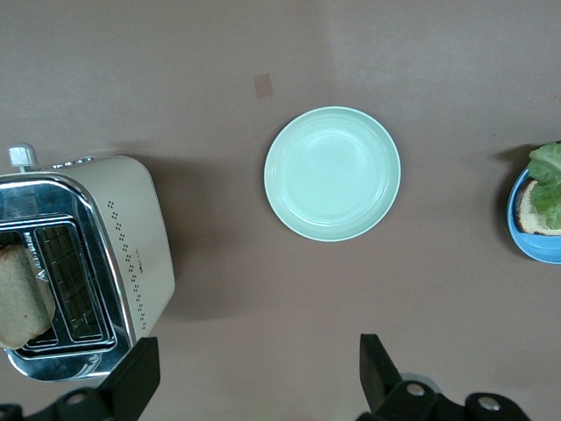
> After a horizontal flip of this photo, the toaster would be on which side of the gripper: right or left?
right
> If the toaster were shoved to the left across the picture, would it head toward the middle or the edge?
the edge
